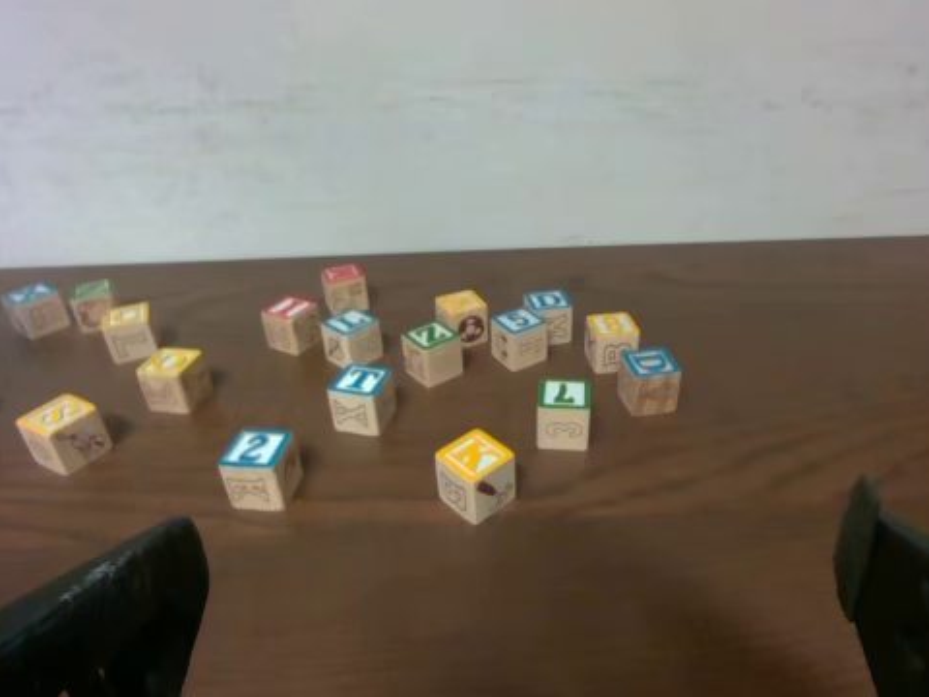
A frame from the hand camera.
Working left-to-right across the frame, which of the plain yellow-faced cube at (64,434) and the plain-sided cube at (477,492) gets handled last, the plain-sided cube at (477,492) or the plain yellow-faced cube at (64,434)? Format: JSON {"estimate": "the plain-sided cube"}
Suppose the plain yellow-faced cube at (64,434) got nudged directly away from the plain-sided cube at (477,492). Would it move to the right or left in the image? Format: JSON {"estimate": "left"}
